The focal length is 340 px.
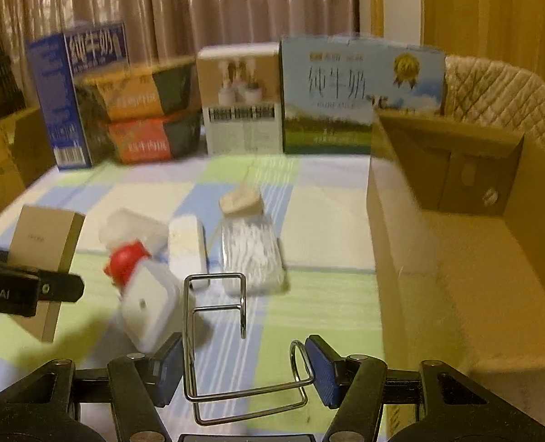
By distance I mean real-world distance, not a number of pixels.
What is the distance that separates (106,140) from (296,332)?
19.82 inches

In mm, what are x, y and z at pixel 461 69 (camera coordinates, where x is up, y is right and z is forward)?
(307, 372, 547)

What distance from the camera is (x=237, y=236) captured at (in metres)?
0.347

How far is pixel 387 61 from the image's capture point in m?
0.478

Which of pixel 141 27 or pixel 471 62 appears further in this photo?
pixel 141 27

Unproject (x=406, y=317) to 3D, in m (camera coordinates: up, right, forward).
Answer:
(-0.057, 0.084, 0.193)

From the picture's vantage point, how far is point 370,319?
28.0 centimetres

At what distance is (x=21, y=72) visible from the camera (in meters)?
1.424

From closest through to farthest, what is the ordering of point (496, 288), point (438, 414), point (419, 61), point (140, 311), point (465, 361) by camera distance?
point (438, 414) → point (465, 361) → point (140, 311) → point (496, 288) → point (419, 61)

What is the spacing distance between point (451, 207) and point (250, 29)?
1244 millimetres

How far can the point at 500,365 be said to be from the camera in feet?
0.309

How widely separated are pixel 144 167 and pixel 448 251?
493mm

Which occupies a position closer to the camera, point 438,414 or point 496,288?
point 438,414

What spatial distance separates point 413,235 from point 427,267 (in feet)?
0.111

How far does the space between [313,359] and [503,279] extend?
12.12 inches

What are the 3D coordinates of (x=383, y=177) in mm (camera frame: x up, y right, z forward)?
(40, 100, 295)

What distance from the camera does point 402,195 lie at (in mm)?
215

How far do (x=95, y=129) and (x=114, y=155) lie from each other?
7.1 cm

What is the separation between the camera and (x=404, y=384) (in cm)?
8.3

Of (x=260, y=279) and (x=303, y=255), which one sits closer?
(x=260, y=279)

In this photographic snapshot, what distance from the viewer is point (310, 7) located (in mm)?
1241

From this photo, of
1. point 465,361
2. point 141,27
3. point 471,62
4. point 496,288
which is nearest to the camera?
point 465,361

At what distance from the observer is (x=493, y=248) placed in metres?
0.351
